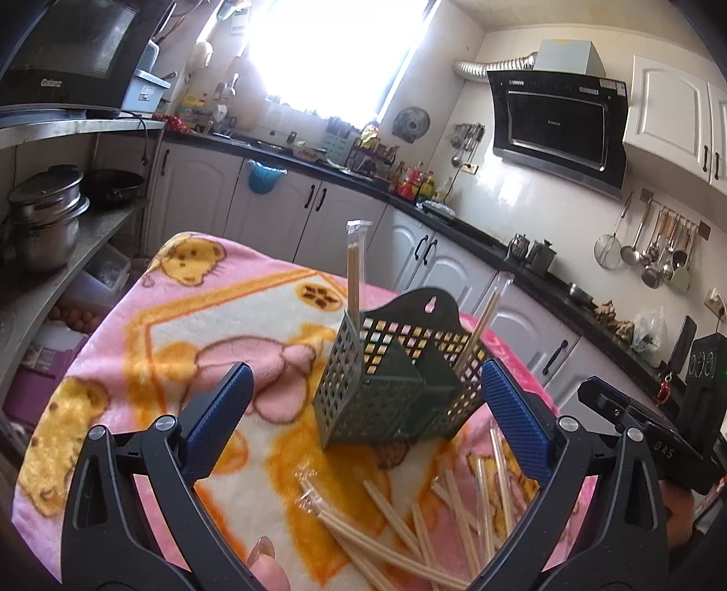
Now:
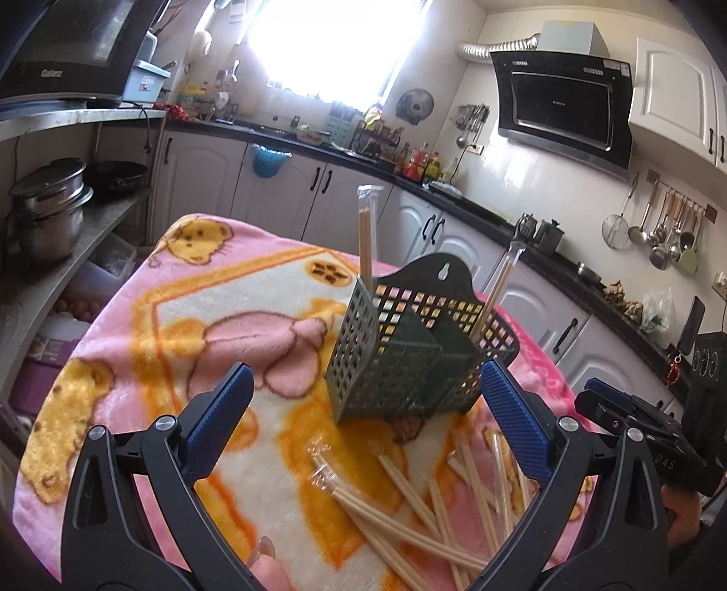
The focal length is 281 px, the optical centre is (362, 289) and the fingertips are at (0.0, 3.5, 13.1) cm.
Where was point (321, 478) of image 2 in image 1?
[308, 502]
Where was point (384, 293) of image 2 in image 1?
[371, 326]
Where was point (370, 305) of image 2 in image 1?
[357, 341]
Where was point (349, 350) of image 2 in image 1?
[336, 379]
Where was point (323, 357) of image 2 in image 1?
[311, 383]
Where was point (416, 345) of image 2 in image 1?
[400, 379]
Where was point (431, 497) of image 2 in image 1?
[414, 520]
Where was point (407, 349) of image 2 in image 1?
[391, 383]
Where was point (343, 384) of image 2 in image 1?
[330, 413]
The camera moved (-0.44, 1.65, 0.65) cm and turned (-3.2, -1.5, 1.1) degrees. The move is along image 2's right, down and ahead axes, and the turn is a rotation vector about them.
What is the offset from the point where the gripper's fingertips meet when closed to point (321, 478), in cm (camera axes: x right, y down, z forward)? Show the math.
In image 1: (308, 502)
Lens distortion: too large to triangulate
Estimated depth ≈ 18.5 cm
Right of the camera ≈ -3.3 cm
Down from the camera ≈ 15.1 cm
Offset = (right, down, depth) - fingertips = (-3.3, 15.1, 18.5) - (0.0, 3.5, 13.1) = (-3.3, 11.6, 5.4) cm
Between the fingers? no
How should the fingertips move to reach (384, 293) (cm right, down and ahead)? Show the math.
In image 1: (371, 326)
Lens distortion: small
Without the rotation = (371, 326) rotated by (3.2, 1.5, -1.1) degrees = (379, 310)
Shift in y = 310 - 293 = 17 px
Pixels from centre = 310 - 289 = 21 px
Depth = (focal length × move down - pixels from centre × move ahead) / shift = (281 × 1.65 - 21 × 0.65) / 17 = (463.65 - 13.65) / 17 = 450 / 17 = 26.5 cm
Right of the camera = (x - centre x) × depth / focal length = (384 - 362) × 26.5 / 281 = 2.1 cm
Down from the camera = (y - centre y) × depth / focal length = (293 - 289) × 26.5 / 281 = 0.4 cm
Offset = (right, down, depth) - fingertips = (2.1, 0.4, 26.5) - (0.0, 3.5, 13.1) = (2.1, -3.1, 13.4) cm
Between the fingers? no
